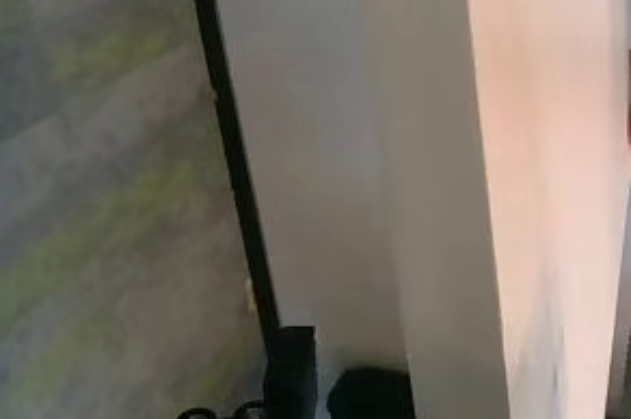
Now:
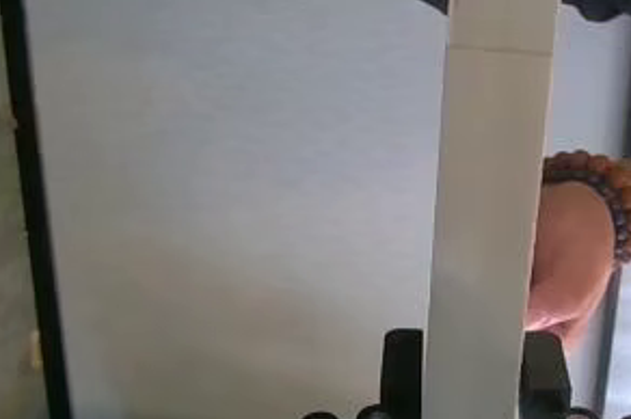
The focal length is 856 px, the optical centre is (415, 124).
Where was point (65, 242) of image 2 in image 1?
[267, 198]
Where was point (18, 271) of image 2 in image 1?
[230, 226]
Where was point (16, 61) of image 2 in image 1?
[211, 41]
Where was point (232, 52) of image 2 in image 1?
hidden
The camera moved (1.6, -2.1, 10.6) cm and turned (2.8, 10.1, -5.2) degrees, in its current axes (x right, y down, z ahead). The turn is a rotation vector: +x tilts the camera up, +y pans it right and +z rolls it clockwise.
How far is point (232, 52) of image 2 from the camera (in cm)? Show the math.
In image 1: hidden, so can't triangulate
Depth by eye ≈ 133.5 cm
